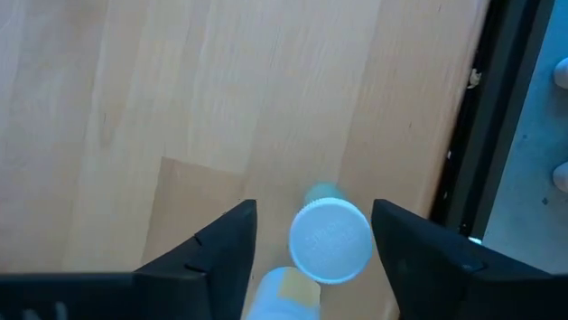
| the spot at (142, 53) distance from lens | 0.157 metres |
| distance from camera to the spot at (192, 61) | 0.154 metres |
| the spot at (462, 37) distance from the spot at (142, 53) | 0.165 metres |
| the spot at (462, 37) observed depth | 0.143 metres |
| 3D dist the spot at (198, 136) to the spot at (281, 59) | 0.059 metres |
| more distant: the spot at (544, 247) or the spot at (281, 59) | the spot at (544, 247) |
